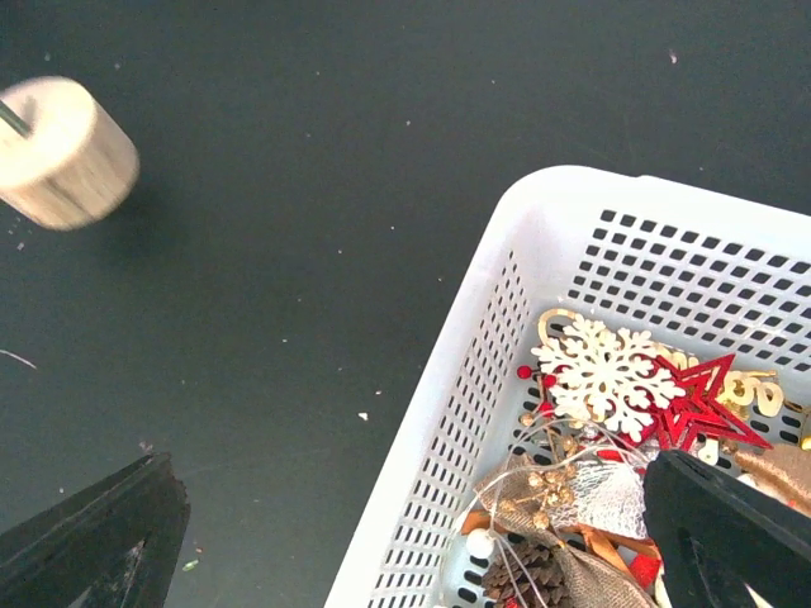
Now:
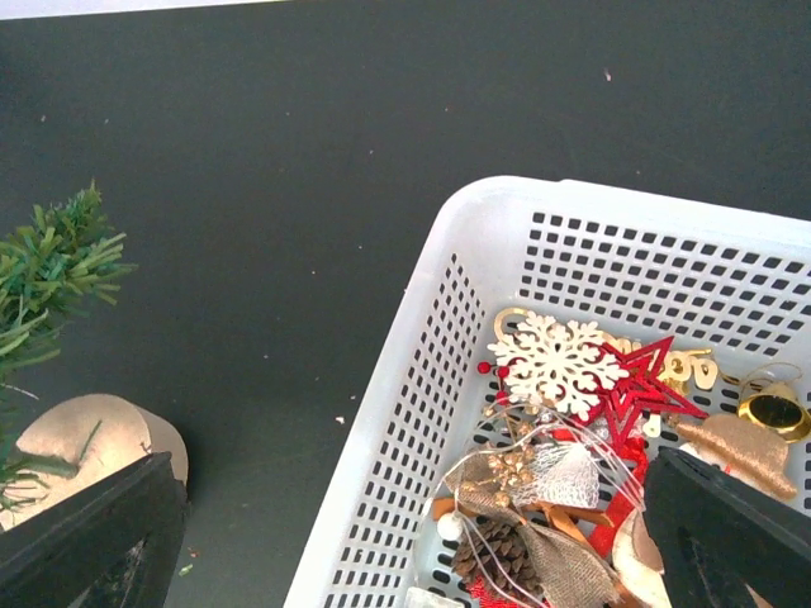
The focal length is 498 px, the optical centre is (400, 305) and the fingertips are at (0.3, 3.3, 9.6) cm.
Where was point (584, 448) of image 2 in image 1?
[631, 470]
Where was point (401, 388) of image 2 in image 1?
[448, 399]
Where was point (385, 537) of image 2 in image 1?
[416, 557]
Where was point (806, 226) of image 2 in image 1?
out of view
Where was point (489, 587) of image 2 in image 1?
out of view
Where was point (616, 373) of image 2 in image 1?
[671, 390]
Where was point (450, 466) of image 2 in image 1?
[485, 479]
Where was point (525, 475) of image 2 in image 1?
[566, 495]
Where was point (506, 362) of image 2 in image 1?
[551, 370]
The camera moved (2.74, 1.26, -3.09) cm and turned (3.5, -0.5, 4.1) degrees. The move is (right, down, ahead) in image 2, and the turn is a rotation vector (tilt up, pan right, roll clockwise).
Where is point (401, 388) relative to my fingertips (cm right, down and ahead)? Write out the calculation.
Match in image 1: (448, 399)
Lens distortion: small
Without the rotation = (448, 399) rotated by (-3.5, 0.5, -4.1) degrees = (461, 427)
Shift in x = 461 - 401 = 60 px
Pixels from centre = 461 - 400 = 61 px
Depth = (focal length * move right - pixels from centre * move ahead) / shift = (498 * 2.74 - 61 * (-3.09)) / 60 = (1364.52 - (-188.49)) / 60 = 1553.01 / 60 = 25.9 cm
Right of the camera = (x - centre x) * depth / focal length = (401 - 400) * 25.9 / 498 = 0.1 cm
Down from the camera = (y - centre y) * depth / focal length = (388 - 305) * 25.9 / 498 = 4.3 cm
From the fingertips = (right, down, depth) - fingertips = (0.1, 4.3, 25.9) - (0.3, 3.3, 9.6) = (-0.2, 1.0, 16.3) cm
Between the fingers? no
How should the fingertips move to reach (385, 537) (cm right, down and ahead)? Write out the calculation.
Match in image 1: (416, 557)
Lens distortion: small
Without the rotation = (416, 557) rotated by (-3.5, 0.5, -4.1) degrees = (441, 595)
Shift in y = 595 - 537 = 58 px
Pixels from centre = 595 - 305 = 290 px
Depth = (focal length * move down - pixels from centre * move ahead) / shift = (498 * 1.26 - 290 * (-3.09)) / 58 = (627.48 - (-896.1)) / 58 = 1523.58 / 58 = 26.3 cm
Right of the camera = (x - centre x) * depth / focal length = (385 - 400) * 26.3 / 498 = -0.8 cm
Down from the camera = (y - centre y) * depth / focal length = (537 - 305) * 26.3 / 498 = 12.3 cm
From the fingertips = (right, down, depth) - fingertips = (-0.8, 12.3, 26.3) - (0.3, 3.3, 9.6) = (-1.1, 9.0, 16.7) cm
Between the fingers? no
